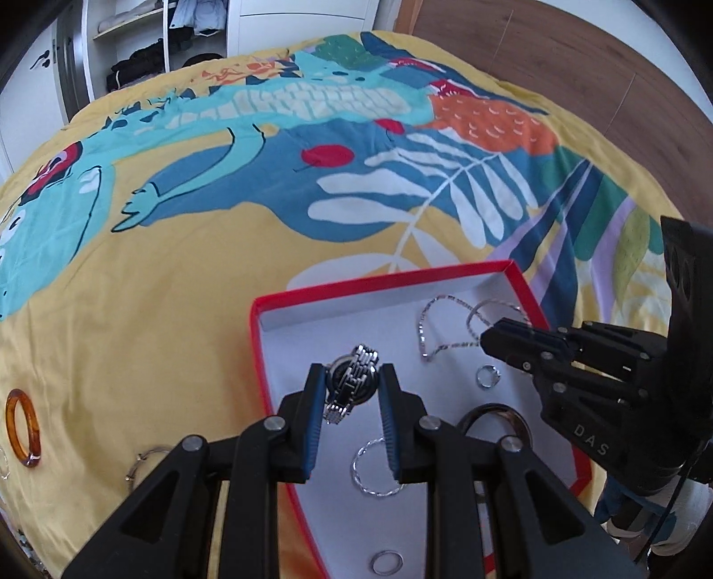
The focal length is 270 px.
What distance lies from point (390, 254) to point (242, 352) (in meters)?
0.14

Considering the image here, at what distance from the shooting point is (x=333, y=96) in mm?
397

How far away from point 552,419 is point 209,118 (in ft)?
1.69

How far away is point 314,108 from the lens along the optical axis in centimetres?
35.6

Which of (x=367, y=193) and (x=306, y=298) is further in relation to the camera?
(x=367, y=193)

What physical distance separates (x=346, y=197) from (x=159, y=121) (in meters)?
0.41

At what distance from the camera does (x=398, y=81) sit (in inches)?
18.20

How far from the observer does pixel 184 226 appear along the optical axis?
0.20 m

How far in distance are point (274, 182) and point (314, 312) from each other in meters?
0.15

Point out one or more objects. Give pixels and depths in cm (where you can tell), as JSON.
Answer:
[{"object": "small metal hoop", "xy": [145, 461]}, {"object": "dark bangle", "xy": [493, 414]}, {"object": "small silver ring", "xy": [487, 375]}, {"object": "red box", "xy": [339, 292], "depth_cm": 16.6}, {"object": "amber ring", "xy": [22, 428]}, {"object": "twisted silver bangle", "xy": [374, 468]}]

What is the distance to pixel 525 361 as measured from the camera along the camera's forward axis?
0.13 metres

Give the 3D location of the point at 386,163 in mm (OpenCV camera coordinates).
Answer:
(36, -150, 272)

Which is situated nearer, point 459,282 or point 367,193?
point 459,282

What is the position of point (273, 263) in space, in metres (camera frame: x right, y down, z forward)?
(-0.060, -0.028, 0.200)

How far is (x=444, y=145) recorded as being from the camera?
0.35 metres

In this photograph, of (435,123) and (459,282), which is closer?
(459,282)

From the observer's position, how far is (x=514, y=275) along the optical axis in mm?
200

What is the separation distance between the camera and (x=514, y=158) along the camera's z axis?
336 mm
